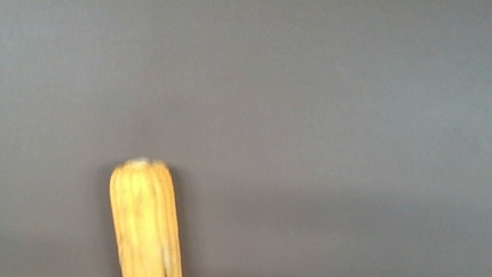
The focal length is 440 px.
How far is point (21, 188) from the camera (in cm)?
36.9
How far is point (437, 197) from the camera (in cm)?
36.8
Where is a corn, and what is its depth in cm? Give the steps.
Position in the image: (142, 190)
Opposite edges: (119, 261), (179, 252)
Size in pixels = √((179 − 119)² + (261 − 252)²) = 61 px
Real size ≈ 4.7 cm
Depth = focal length × real size / size in pixels = 440 × 4.7 / 61 = 33.9 cm
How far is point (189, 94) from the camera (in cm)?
35.4
